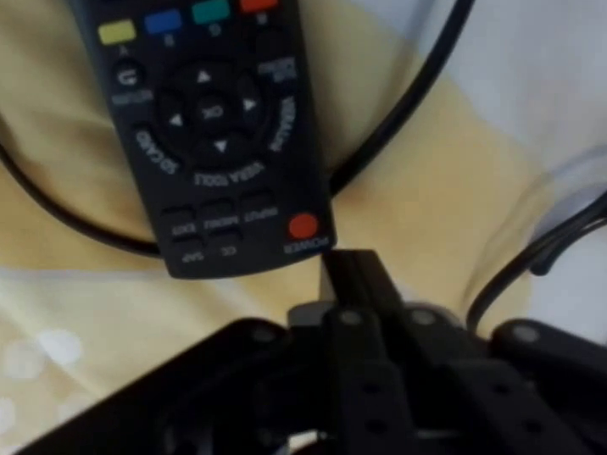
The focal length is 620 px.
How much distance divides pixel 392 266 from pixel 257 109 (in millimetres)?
80

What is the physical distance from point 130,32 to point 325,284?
0.076 meters

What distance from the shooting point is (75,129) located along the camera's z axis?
157 millimetres

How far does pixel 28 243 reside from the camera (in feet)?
0.565

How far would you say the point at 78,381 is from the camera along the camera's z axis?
0.208m

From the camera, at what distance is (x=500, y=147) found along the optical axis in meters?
0.189

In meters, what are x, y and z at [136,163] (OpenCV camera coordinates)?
(-0.042, -0.016, 0.152)

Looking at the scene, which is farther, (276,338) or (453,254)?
(453,254)

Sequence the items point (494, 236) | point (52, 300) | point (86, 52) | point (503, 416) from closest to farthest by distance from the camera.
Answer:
point (503, 416) < point (86, 52) < point (52, 300) < point (494, 236)

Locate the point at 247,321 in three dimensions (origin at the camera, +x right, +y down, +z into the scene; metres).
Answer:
(-0.011, 0.018, 0.121)

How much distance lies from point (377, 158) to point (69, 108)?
87 mm

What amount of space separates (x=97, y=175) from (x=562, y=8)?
12.9 centimetres

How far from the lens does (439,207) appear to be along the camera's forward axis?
7.73 inches

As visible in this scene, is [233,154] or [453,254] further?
[453,254]

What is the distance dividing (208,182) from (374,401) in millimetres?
80

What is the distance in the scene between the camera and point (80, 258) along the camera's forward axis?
0.588 feet

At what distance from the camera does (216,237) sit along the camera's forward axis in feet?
0.547

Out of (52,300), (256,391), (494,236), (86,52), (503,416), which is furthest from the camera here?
(494,236)

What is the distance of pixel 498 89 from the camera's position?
17.8 cm

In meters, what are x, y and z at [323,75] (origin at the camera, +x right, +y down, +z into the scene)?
(0.005, -0.040, 0.164)

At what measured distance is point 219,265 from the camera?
0.174 metres

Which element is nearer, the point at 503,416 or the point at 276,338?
the point at 503,416

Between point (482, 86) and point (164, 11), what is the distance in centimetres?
9.1
